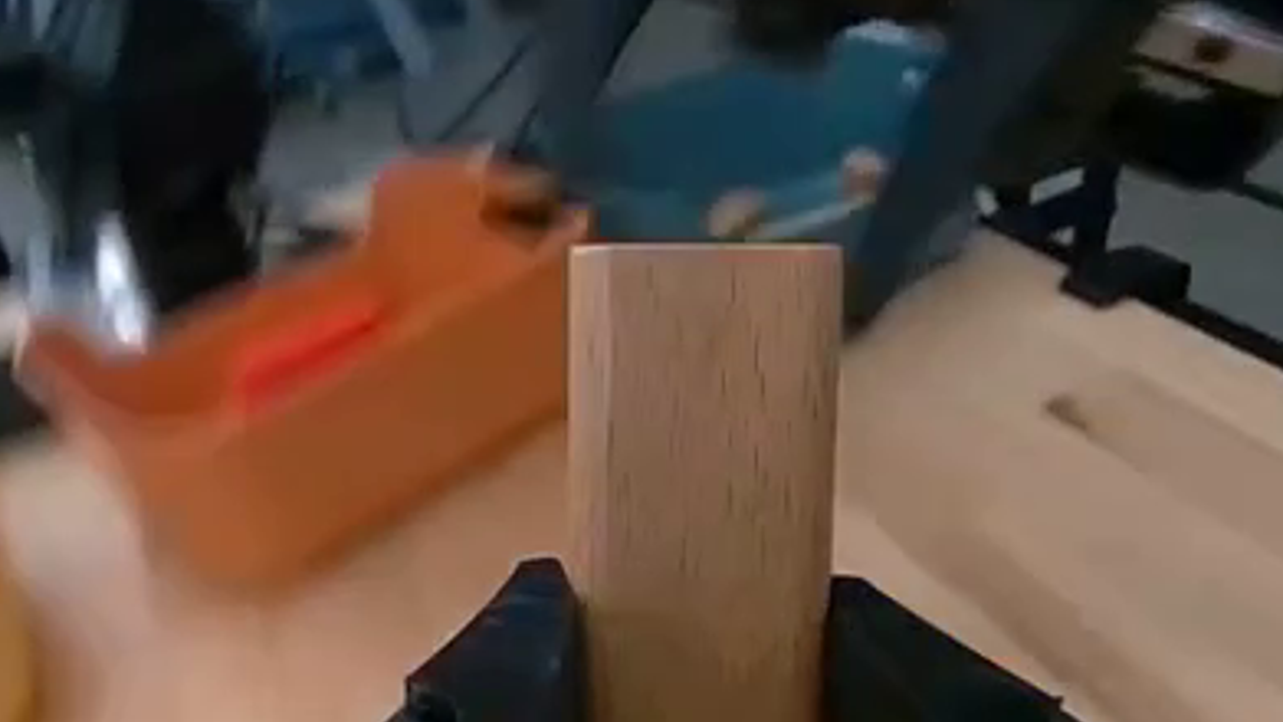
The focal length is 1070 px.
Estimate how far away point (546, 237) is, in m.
0.465
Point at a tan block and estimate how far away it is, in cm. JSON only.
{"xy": [703, 667], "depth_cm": 9.1}
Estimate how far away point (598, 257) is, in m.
0.089
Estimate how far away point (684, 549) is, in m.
0.090
